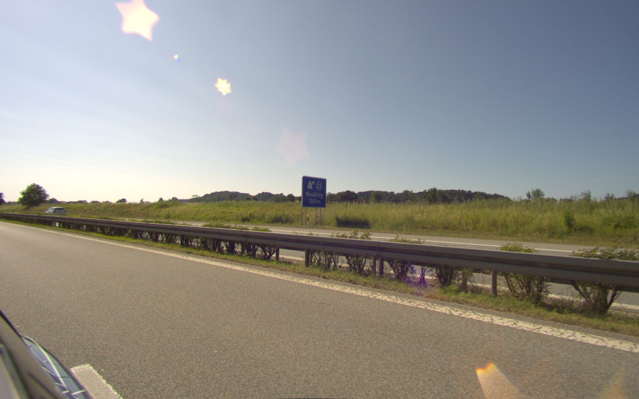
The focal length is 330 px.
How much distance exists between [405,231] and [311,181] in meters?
8.74

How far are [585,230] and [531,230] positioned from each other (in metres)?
2.45

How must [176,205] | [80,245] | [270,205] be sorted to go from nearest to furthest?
[80,245] → [270,205] → [176,205]

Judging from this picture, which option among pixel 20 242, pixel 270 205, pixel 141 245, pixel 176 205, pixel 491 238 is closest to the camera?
pixel 141 245

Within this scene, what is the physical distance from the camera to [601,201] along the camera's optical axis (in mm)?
22114

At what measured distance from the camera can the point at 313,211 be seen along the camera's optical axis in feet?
107

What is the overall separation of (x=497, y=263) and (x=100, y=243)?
46.8 ft

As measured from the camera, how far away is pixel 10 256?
33.7 feet

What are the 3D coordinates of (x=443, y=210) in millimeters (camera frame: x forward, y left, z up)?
(24263, -9415, -902)

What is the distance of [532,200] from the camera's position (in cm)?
2466

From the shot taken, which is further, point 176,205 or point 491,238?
point 176,205

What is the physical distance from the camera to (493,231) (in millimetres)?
20120

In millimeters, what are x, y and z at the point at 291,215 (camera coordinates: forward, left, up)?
(31782, 2199, -1593)

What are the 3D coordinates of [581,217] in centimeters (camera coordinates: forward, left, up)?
(1924, -1550, -108)

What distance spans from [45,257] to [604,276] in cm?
1267

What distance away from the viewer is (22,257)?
32.1ft

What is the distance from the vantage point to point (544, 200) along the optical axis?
24272 millimetres

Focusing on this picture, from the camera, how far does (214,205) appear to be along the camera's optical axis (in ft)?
151

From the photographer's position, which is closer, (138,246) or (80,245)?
(138,246)

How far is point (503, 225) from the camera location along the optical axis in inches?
804

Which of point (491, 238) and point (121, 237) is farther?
point (491, 238)

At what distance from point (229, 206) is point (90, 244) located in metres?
33.3

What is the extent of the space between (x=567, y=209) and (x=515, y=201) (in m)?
4.07
